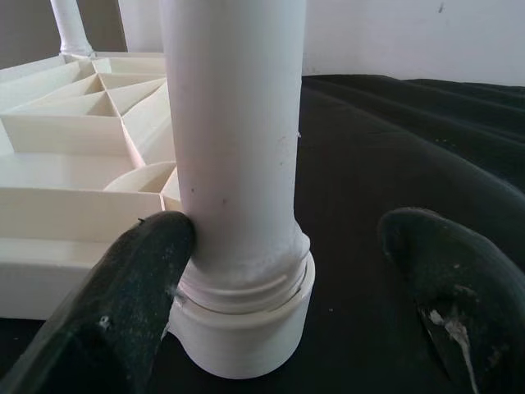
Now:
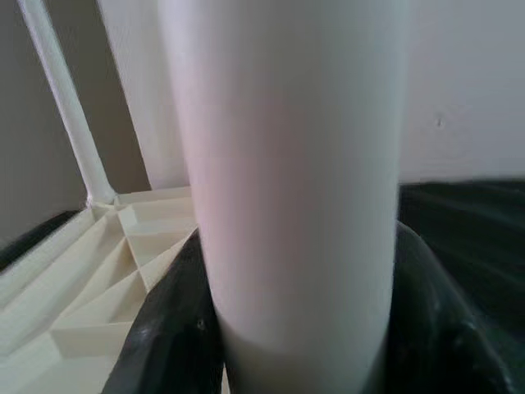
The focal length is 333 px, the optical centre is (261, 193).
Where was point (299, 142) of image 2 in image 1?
out of view
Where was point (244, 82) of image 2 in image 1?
out of view
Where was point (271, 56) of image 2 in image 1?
out of view
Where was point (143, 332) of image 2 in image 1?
on the gripper
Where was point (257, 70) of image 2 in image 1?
out of view
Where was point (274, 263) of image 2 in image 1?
out of view
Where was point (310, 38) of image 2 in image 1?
out of view
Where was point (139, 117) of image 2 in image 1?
out of view
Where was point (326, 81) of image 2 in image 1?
out of view
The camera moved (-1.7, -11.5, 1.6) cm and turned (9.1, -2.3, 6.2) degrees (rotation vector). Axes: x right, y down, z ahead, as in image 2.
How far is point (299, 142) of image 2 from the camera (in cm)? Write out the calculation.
Match in image 1: out of view, so can't triangulate
Estimated depth ≈ 6.0 cm
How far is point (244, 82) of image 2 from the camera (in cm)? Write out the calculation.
Match in image 1: out of view, so can't triangulate
Estimated depth ≈ 5.8 cm
